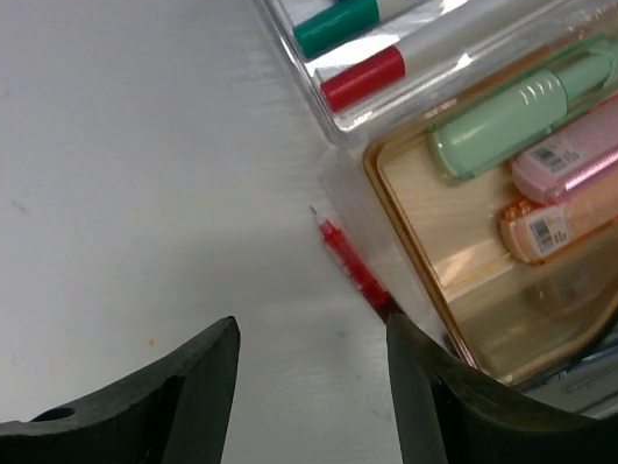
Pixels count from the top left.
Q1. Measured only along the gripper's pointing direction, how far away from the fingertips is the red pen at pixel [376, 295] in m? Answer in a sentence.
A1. It's 0.036 meters.

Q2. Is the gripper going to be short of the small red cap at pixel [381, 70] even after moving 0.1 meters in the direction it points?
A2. No

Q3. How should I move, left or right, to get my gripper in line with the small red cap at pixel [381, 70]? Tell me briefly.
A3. Should be right.

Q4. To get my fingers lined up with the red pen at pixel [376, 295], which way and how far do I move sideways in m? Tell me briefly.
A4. About 0.026 meters right.

